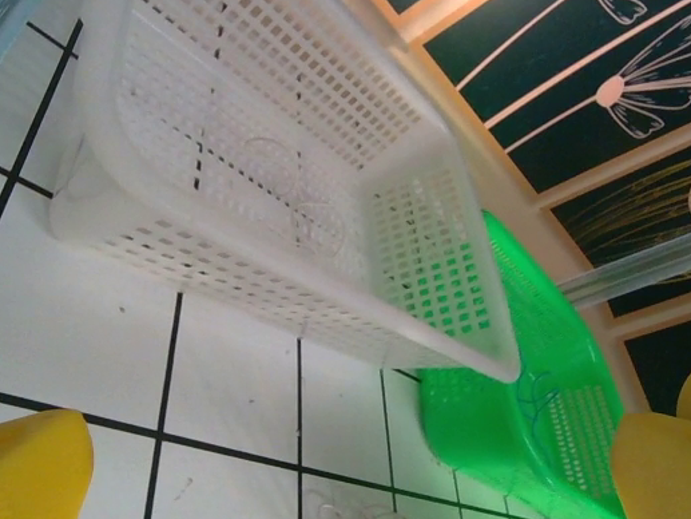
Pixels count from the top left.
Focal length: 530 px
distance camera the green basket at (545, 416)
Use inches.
About 27.5 in

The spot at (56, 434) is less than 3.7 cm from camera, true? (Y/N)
N

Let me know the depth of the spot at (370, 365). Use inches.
About 16.7 in

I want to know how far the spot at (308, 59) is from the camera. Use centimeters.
About 41.8 cm

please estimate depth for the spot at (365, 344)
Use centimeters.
About 34.8 cm

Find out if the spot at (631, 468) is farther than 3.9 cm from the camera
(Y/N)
Y

